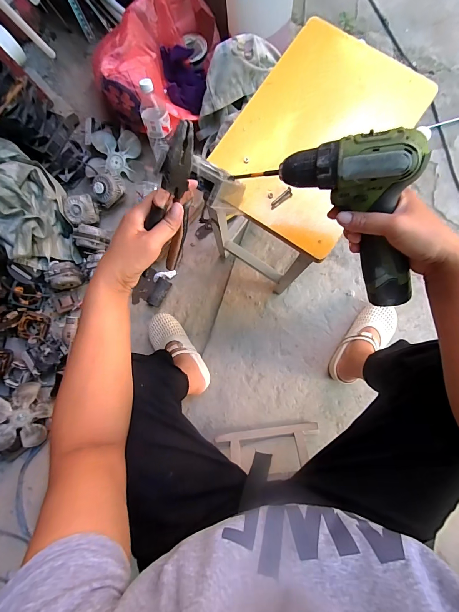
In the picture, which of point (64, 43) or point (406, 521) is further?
point (64, 43)

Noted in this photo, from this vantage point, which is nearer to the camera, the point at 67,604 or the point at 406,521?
the point at 67,604

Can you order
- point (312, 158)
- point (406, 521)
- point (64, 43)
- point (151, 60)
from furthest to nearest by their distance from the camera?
point (64, 43), point (151, 60), point (406, 521), point (312, 158)

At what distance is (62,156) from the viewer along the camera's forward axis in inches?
34.25

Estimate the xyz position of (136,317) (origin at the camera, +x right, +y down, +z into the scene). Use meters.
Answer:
(-0.285, 0.035, 0.903)

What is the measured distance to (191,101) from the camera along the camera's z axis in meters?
0.848

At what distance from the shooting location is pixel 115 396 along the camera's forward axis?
1.139ft

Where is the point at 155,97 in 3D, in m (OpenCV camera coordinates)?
(-0.188, -0.527, 0.750)

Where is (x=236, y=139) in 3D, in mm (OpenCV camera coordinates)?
(11, -255, 453)

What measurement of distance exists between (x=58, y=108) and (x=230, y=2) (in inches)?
22.74

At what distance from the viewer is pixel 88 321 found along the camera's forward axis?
33.6 cm

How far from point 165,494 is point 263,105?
23.24 inches

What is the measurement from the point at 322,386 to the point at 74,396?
0.690 m

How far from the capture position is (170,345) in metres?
0.821

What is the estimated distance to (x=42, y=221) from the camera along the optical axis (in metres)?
0.779

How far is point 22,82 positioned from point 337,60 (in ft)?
2.456

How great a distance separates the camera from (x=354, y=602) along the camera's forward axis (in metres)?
0.214

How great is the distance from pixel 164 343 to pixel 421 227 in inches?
26.53

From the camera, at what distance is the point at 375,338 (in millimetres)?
769

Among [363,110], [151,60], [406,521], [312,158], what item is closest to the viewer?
[312,158]

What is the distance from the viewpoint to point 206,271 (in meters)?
0.902

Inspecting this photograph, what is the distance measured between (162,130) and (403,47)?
2.599 ft

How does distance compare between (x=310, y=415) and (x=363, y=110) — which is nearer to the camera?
(x=363, y=110)
